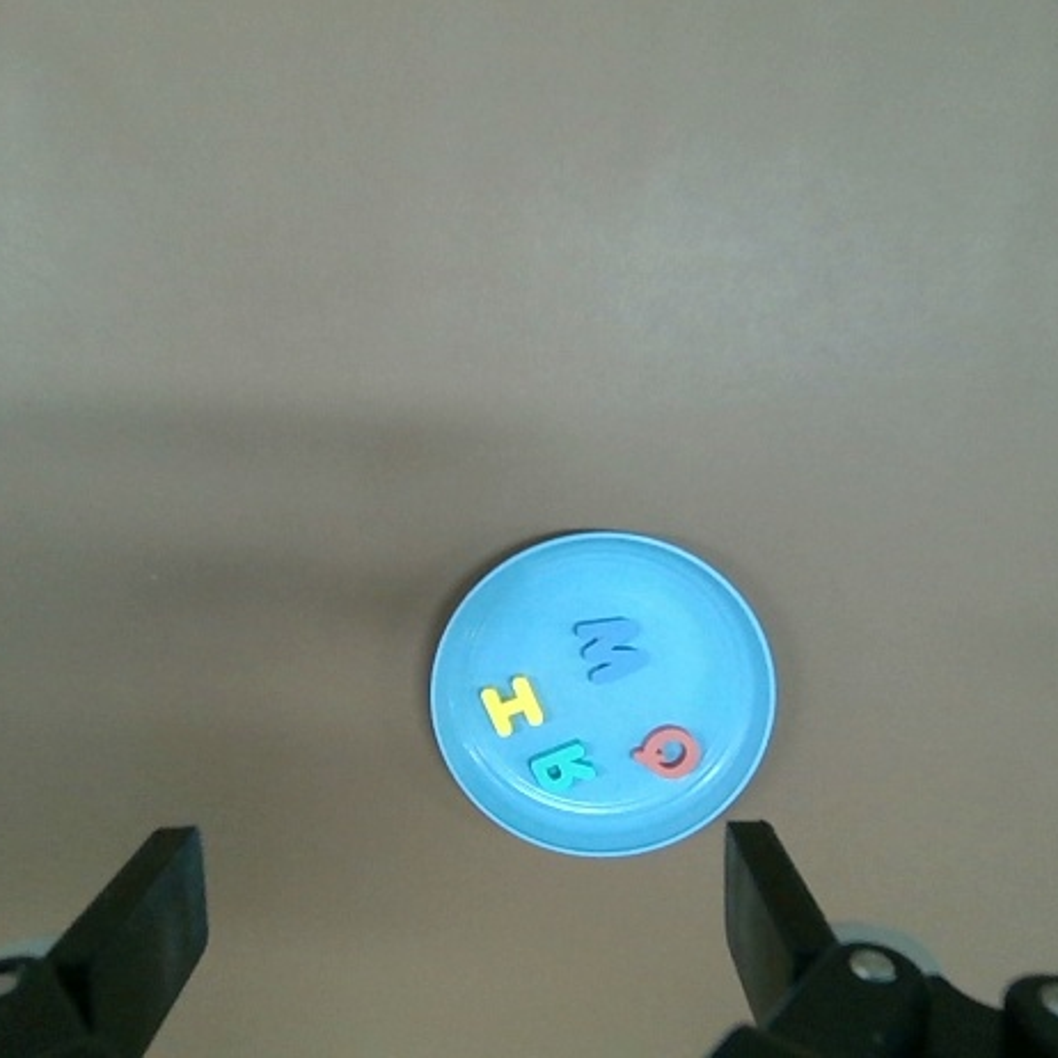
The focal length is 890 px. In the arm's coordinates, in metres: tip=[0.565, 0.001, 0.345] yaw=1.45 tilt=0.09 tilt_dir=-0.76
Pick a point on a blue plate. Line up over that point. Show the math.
Blue plate: pixel (713, 642)
Going straight down, the gripper lands at: (531, 503)
Error right in the image: about 0.105 m
Error up in the image: about -0.083 m
Image right, in the arm's axes = (cos(yaw), sin(yaw)) = (cos(1.45), sin(1.45)) = (0.121, 0.993)
Image up, in the arm's axes = (-sin(yaw), cos(yaw)) = (-0.993, 0.121)
Move = error right * image right + error up * image up = 0.105 * (0.121, 0.993) + (-0.083) * (-0.993, 0.121) = (0.095, 0.094) m
Target = tip + move = (0.565, 0.001) + (0.095, 0.094) = (0.660, 0.095) m
Length of the move = sqrt(0.095^2 + 0.094^2) = 0.134 m
Lined up to begin with (within 0.02 m)? 0.134 >= 0.02, so no
